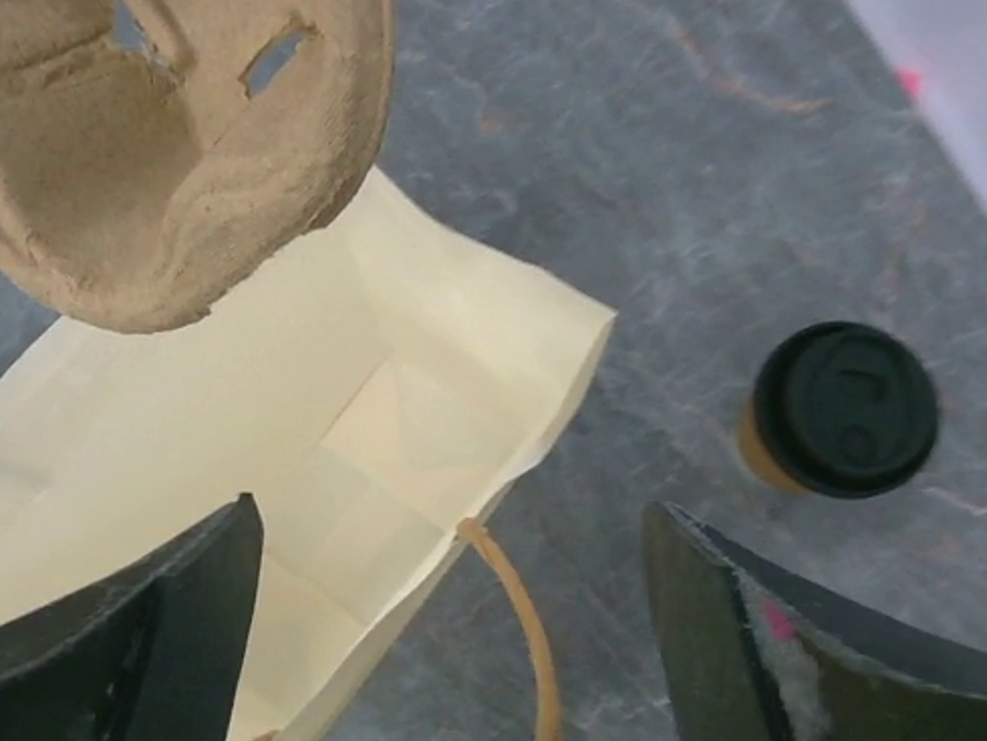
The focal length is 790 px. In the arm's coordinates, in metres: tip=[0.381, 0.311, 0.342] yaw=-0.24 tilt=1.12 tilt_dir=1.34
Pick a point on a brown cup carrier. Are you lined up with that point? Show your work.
Brown cup carrier: at (125, 180)
Where the gripper would land if lowered vertically: (463, 591)
Error right in the image ≈ -0.061 m
Error up in the image ≈ 0.064 m
Image right, in the arm's axes = (cos(yaw), sin(yaw)) = (cos(-0.24), sin(-0.24)) = (0.971, -0.238)
Image up, in the arm's axes = (-sin(yaw), cos(yaw)) = (0.238, 0.971)
Move = error right × image right + error up × image up = -0.061 × (0.971, -0.238) + 0.064 × (0.238, 0.971) = (-0.044, 0.077) m
New position = tip + move = (0.381, 0.311) + (-0.044, 0.077) = (0.337, 0.388) m
Distance to move = √((-0.044)² + 0.077²) = 0.089 m
Lined up (within 0.02 m)? 0.089 ≥ 0.02, so no
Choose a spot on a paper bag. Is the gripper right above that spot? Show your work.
Paper bag: at (371, 387)
Where the gripper would land if lowered vertically: (463, 591)
Error right in the image ≈ -0.056 m
Error up in the image ≈ 0.125 m
Image right, in the arm's axes = (cos(yaw), sin(yaw)) = (cos(-0.24), sin(-0.24)) = (0.971, -0.238)
Image up, in the arm's axes = (-sin(yaw), cos(yaw)) = (0.238, 0.971)
Move = error right × image right + error up × image up = -0.056 × (0.971, -0.238) + 0.125 × (0.238, 0.971) = (-0.025, 0.135) m
New position = tip + move = (0.381, 0.311) + (-0.025, 0.135) = (0.356, 0.446) m
Distance to move = √((-0.025)² + 0.135²) = 0.137 m
Lined up (within 0.02 m)? 0.137 ≥ 0.02, so no
